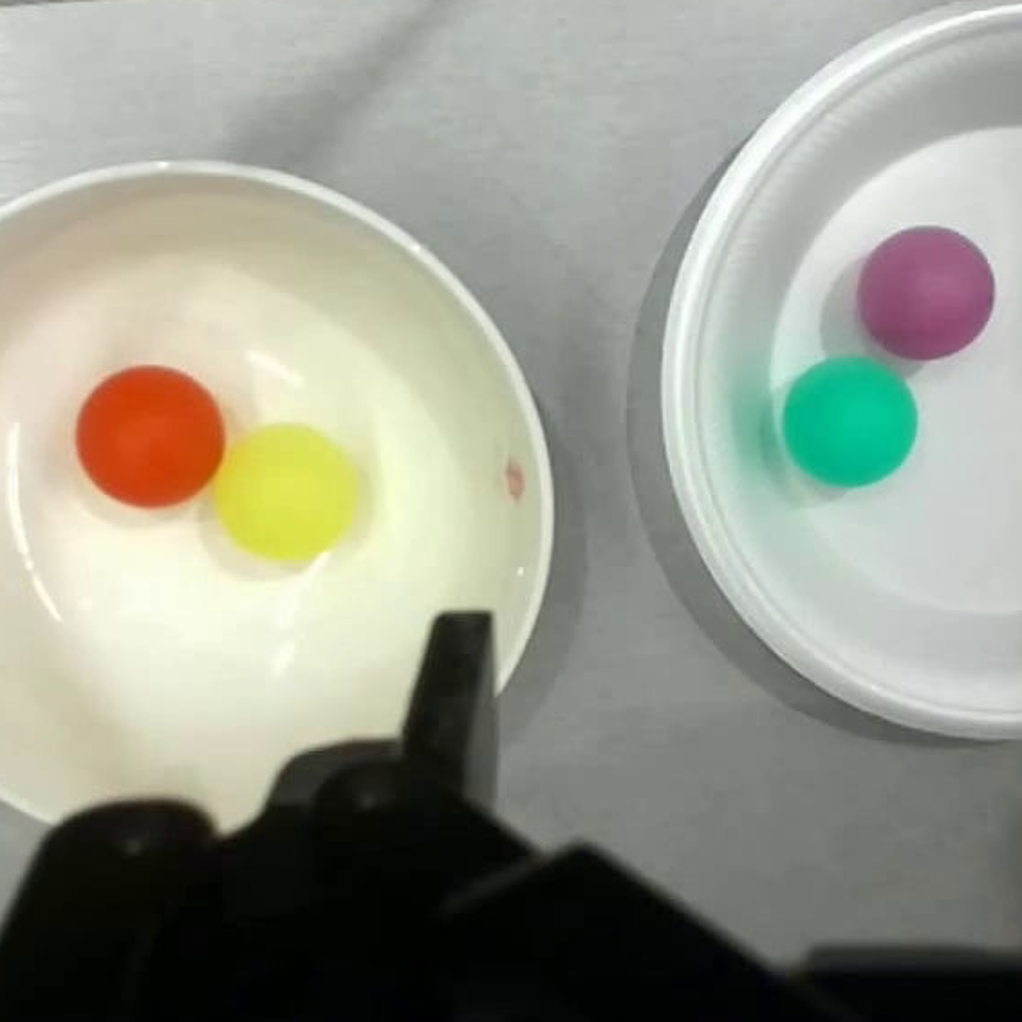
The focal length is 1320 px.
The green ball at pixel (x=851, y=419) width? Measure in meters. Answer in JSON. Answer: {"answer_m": 0.039}
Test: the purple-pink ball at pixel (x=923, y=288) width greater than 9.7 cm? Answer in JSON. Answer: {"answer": false}
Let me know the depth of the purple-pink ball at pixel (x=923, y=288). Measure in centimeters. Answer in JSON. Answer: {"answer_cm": 38.5}
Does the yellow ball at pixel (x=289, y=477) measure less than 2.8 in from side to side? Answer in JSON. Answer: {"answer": true}
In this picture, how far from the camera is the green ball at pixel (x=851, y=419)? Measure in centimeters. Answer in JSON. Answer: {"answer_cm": 39.1}
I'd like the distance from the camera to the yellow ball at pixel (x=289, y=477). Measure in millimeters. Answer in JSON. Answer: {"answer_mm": 367}
